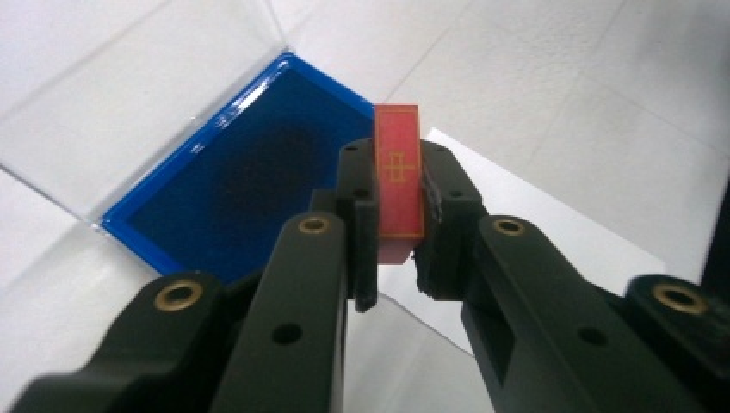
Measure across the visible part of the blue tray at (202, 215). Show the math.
True span: about 13.1 cm
Edge pixels: (153, 267), (348, 91)
Apparent span = sqrt((348 - 153)^2 + (267 - 91)^2) = 263 px
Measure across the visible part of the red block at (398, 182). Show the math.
True span: about 4.5 cm
Edge pixels: (396, 105), (402, 261)
Apparent span = sqrt((402 - 396)^2 + (261 - 105)^2) = 156 px
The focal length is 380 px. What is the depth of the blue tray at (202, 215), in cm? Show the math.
Depth = focal length * true span / apparent span = 380 * 13.1 / 263 = 18.9 cm
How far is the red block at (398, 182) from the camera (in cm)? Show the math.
Depth = focal length * true span / apparent span = 380 * 4.5 / 156 = 11.0 cm
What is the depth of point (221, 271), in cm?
16.3
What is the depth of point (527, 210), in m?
0.21
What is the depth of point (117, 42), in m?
0.22
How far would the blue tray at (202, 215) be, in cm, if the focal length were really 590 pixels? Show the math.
Depth = focal length * true span / apparent span = 590 * 13.1 / 263 = 29.4 cm
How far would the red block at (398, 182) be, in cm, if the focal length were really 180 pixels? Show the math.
Depth = focal length * true span / apparent span = 180 * 4.5 / 156 = 5.2 cm
